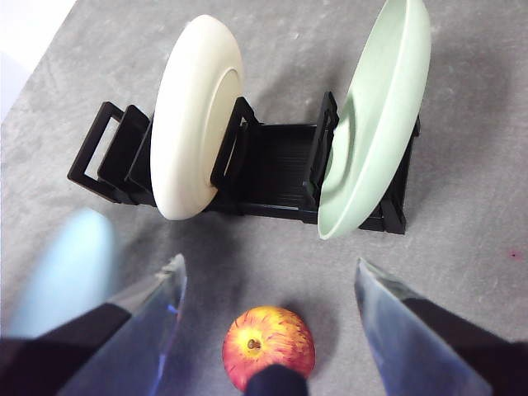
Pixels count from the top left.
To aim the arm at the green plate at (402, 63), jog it 7 cm right and 7 cm up.
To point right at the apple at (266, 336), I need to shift 0 cm left and 13 cm down.
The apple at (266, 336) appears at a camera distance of 29 cm.
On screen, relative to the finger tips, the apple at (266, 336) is lower.
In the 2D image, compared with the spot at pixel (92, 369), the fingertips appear higher.
